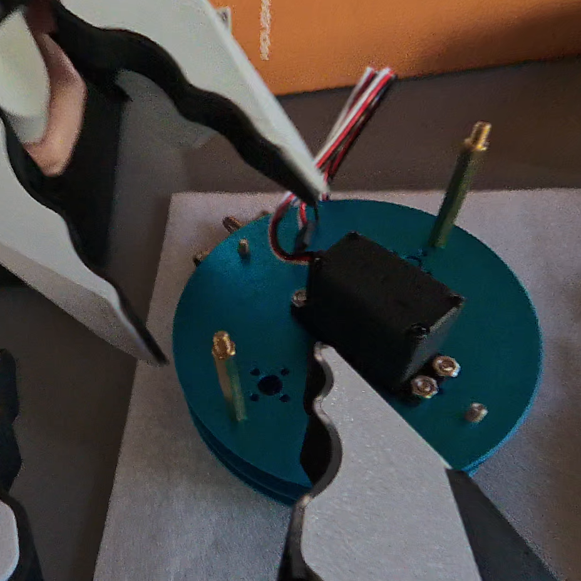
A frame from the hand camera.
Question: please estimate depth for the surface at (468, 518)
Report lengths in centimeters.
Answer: about 8.3 cm

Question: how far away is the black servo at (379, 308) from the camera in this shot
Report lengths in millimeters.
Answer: about 153 mm

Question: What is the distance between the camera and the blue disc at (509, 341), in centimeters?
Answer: about 18.4 cm

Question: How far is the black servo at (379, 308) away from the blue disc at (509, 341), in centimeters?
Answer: about 5.6 cm

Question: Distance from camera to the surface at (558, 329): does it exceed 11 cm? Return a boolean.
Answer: true

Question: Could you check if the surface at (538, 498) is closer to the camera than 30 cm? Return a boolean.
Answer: true

